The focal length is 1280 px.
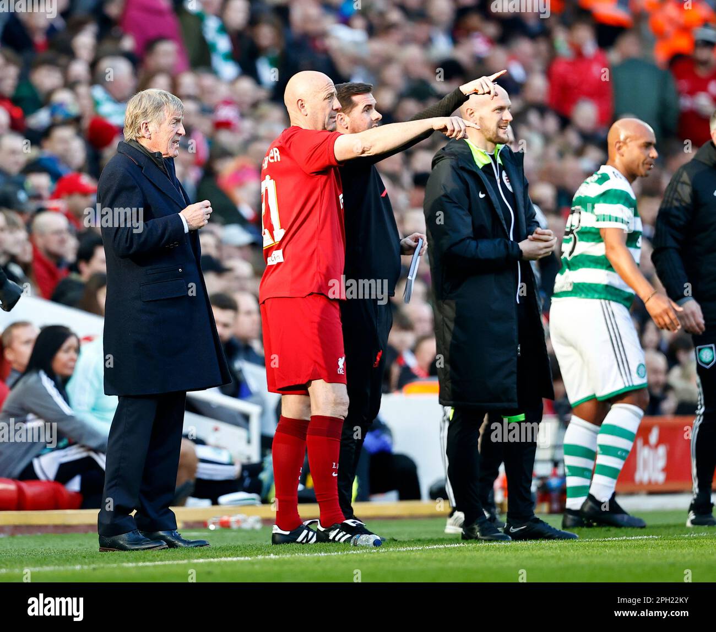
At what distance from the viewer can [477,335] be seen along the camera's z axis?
261 inches

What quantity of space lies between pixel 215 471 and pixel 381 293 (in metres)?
3.24

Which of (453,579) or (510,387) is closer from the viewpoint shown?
(453,579)

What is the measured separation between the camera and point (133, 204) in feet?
20.5

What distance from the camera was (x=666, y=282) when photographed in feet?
26.7

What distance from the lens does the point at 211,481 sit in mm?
9570

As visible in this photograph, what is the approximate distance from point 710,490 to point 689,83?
1194cm

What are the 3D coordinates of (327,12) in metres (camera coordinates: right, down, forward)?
(-0.40, -4.09, 17.17)

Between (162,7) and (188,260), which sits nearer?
(188,260)

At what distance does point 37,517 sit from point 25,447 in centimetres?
53

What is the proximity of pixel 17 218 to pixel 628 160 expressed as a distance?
4.76 m

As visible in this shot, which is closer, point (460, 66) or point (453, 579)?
point (453, 579)

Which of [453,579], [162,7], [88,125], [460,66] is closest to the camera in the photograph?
[453,579]

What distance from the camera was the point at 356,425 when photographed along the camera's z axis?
273 inches

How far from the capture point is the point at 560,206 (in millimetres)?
16344

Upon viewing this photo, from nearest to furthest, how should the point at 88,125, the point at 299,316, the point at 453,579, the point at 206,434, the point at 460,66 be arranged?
the point at 453,579 < the point at 299,316 < the point at 206,434 < the point at 88,125 < the point at 460,66

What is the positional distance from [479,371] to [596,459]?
5.57 ft

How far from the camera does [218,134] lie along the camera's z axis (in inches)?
548

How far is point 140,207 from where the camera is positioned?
6.28m

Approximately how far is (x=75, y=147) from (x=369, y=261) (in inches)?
225

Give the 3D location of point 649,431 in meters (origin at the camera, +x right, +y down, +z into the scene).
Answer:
(2.51, 0.99, 11.02)

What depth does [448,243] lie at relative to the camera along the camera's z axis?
6.67m

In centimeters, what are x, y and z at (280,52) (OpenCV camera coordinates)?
(-95, -321, 1554)
